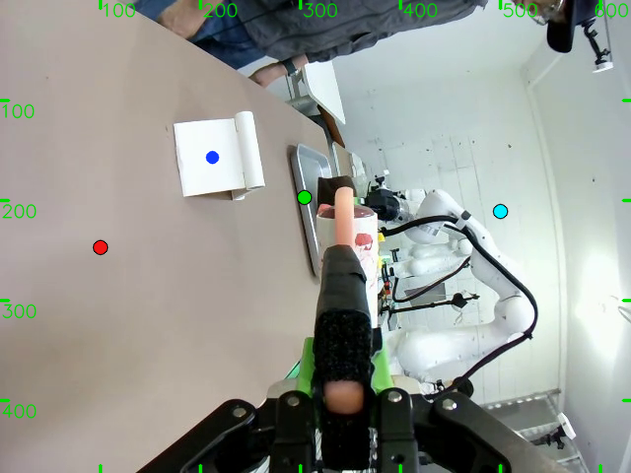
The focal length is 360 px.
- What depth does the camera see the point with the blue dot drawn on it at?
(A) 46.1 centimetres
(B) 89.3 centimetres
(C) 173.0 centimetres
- (A) 46.1 centimetres
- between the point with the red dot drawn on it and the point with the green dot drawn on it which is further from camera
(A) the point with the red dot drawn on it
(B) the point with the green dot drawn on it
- (B) the point with the green dot drawn on it
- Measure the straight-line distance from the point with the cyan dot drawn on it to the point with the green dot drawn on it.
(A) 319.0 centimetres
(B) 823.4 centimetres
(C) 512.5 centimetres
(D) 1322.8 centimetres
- (A) 319.0 centimetres
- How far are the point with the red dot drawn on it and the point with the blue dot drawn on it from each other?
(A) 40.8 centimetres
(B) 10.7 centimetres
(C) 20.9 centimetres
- (C) 20.9 centimetres
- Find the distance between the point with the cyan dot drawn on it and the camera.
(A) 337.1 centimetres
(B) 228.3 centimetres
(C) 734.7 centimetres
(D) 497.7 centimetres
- (A) 337.1 centimetres
